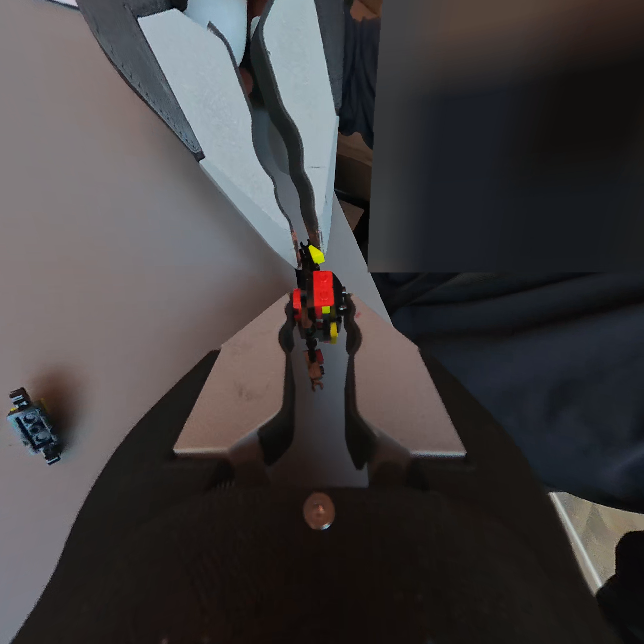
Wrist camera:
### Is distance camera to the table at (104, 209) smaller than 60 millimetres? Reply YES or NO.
NO.

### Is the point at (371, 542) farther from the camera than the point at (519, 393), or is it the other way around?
The point at (519, 393).

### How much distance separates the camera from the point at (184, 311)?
147 millimetres.

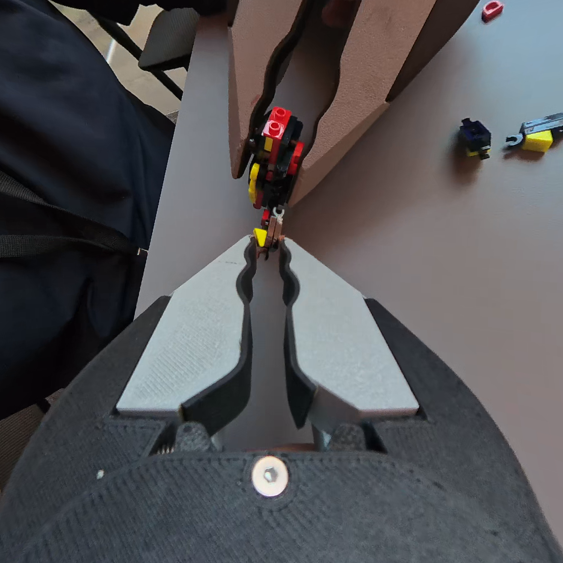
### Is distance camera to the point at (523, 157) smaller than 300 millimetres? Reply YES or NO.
YES.

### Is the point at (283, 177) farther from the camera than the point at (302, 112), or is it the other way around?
The point at (302, 112).

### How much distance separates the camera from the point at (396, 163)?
167 millimetres.

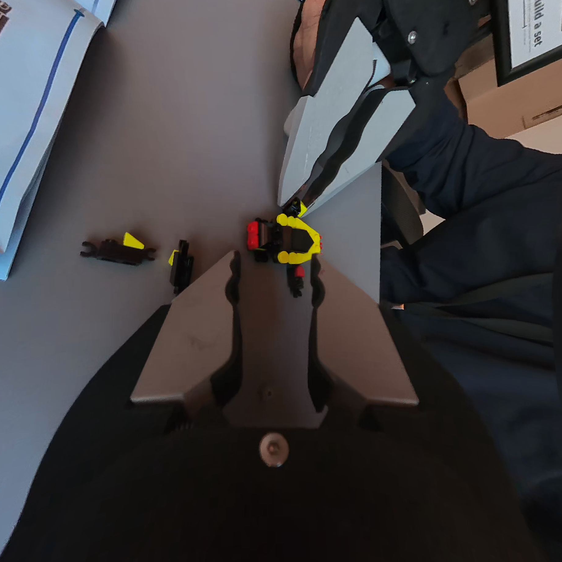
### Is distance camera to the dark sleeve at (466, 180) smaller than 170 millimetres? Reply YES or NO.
NO.

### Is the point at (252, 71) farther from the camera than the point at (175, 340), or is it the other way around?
The point at (252, 71).

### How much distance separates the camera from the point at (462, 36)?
145 millimetres.

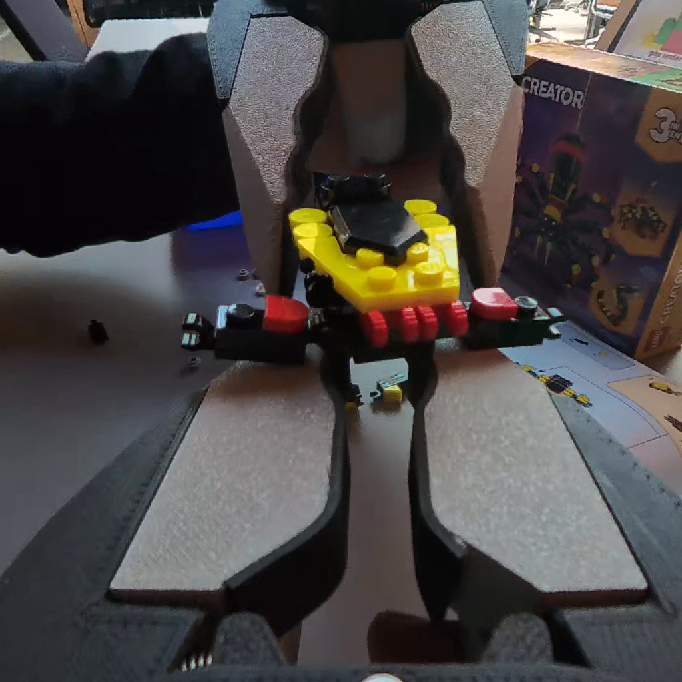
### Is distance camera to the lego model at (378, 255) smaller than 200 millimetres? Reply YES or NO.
YES.

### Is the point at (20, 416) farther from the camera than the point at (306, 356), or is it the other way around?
The point at (20, 416).

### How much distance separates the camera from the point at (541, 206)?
323 millimetres.

